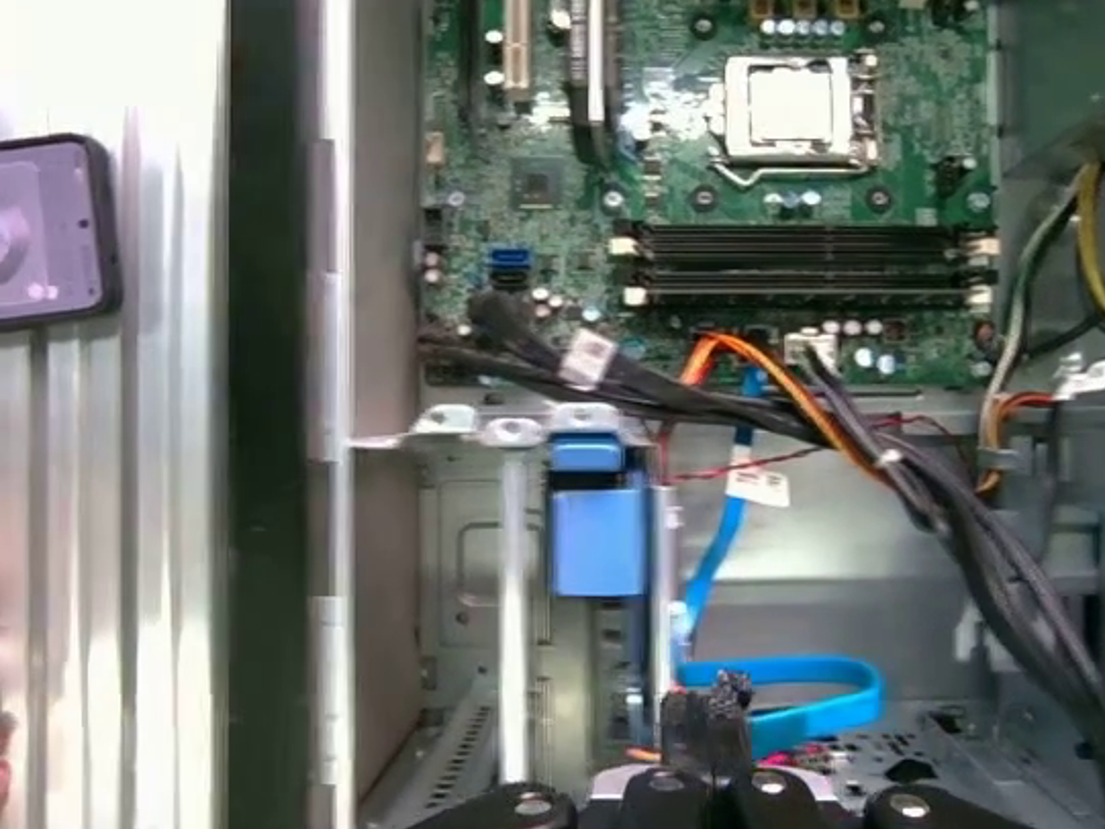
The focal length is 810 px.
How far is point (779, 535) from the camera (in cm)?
36.1
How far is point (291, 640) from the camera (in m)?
0.18
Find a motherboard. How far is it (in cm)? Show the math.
Pixel: (709, 119)
Edges: (425, 149), (989, 149)
Size in the image = 989 − 425 = 564 px
True size ≈ 24.1 cm
Depth = focal length × true size ÷ size in the image = 810 × 24.1 ÷ 564 = 34.6 cm
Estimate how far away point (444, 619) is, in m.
0.35
